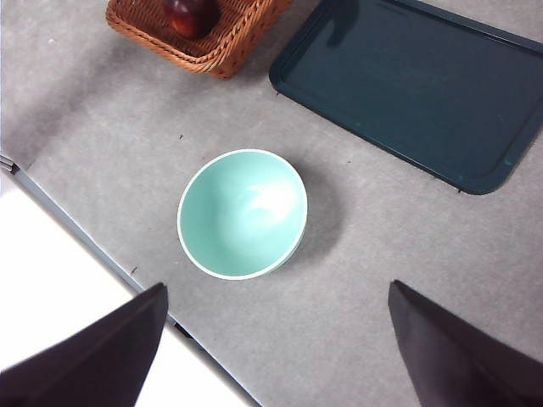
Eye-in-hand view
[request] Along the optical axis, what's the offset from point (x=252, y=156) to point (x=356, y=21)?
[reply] roughly 70 mm
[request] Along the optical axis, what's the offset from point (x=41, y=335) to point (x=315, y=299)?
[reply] roughly -59 mm
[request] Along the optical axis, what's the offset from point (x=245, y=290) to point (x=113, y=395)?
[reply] roughly -276 mm
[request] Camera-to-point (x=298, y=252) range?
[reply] roughly 366 mm
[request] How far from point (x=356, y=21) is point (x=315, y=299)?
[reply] roughly 307 mm
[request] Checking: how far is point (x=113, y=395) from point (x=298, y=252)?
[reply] roughly 282 mm
